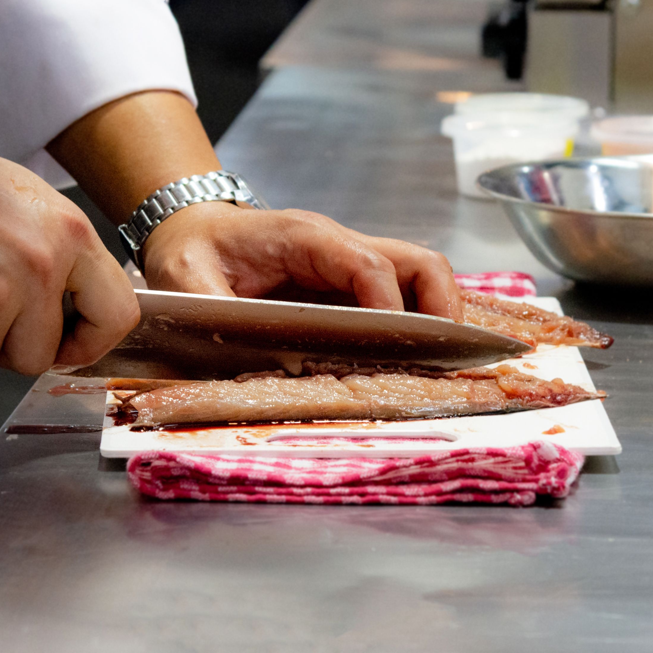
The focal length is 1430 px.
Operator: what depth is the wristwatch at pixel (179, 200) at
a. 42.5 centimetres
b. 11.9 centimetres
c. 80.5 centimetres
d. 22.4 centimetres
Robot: c.
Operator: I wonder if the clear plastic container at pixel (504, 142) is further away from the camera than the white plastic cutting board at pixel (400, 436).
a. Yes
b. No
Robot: a.
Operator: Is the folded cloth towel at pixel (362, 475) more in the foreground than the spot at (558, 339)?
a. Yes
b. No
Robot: a.
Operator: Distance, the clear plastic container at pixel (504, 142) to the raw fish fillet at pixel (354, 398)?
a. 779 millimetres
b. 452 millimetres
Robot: b.
